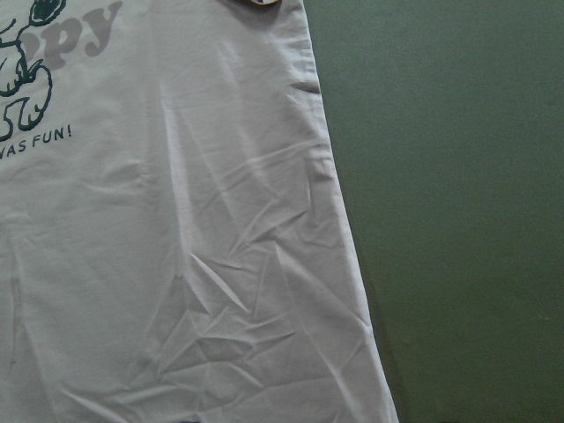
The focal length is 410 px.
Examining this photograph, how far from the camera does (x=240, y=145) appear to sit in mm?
278

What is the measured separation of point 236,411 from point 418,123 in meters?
0.207

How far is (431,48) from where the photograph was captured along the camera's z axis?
27.0 centimetres

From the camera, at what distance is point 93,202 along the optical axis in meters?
0.287

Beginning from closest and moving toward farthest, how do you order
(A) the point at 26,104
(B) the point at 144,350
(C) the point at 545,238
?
(C) the point at 545,238 < (B) the point at 144,350 < (A) the point at 26,104

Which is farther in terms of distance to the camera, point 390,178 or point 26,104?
point 26,104

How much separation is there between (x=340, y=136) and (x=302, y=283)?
0.323 feet

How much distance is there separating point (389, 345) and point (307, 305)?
5.2cm

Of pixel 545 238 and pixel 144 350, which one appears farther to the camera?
pixel 144 350

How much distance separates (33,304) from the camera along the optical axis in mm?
276

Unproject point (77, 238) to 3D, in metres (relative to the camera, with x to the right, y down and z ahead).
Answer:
(-0.142, 0.020, 0.282)

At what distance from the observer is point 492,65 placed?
25.9 cm

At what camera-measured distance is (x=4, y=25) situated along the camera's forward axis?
345 mm

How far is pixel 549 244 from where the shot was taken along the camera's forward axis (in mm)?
228

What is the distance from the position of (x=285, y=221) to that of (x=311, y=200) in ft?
0.071

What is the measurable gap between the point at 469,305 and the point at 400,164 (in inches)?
3.61

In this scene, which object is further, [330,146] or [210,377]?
[330,146]

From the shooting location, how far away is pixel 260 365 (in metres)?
0.241

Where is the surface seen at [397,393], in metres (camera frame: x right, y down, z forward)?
(0.063, 0.101, 0.225)

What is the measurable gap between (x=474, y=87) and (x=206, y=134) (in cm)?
17.8

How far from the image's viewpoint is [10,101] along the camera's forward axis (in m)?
0.325

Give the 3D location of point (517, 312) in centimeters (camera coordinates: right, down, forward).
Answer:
(12.9, 5.6, 22.3)

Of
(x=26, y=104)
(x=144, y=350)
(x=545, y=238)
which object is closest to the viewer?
(x=545, y=238)
